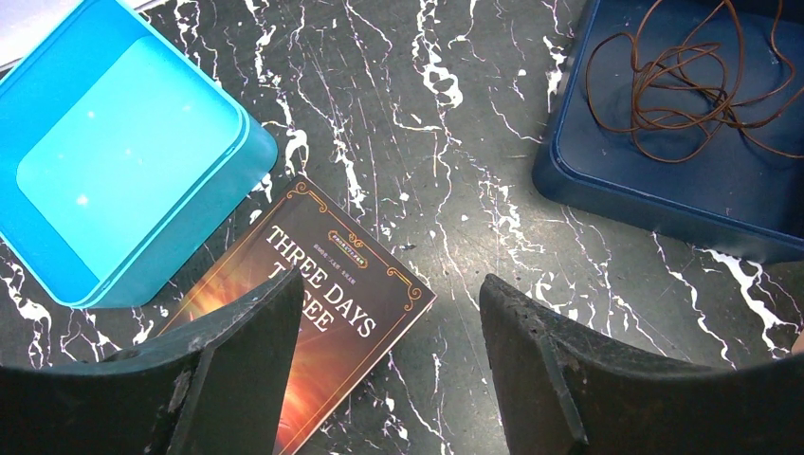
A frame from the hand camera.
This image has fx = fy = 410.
If this image were displayed normally, would the part of the light blue tray located at column 137, row 154 show up on the right or left half?
A) right B) left
B
If the robot kept only the left half of the image, would the part of the light blue tray located at column 137, row 154 still be visible?
A) yes B) no
A
